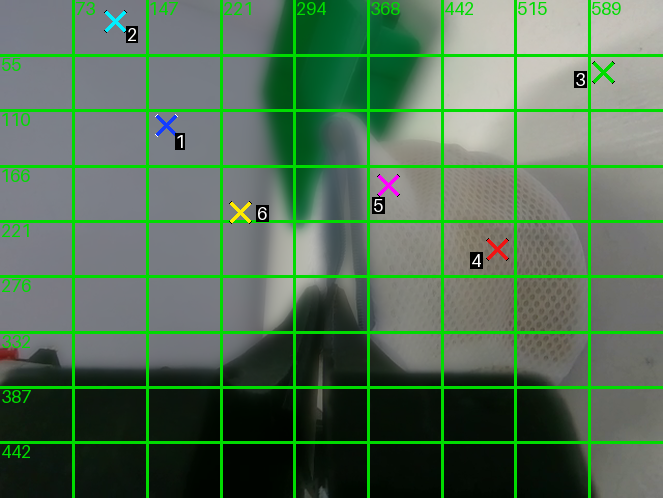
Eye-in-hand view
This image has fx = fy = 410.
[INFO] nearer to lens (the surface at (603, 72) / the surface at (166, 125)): surface at (603, 72)
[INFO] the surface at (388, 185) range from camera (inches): 6.2
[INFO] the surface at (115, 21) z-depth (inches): 30.0
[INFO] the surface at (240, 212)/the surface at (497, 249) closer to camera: surface at (497, 249)
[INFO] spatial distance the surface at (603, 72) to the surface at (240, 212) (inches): 28.3
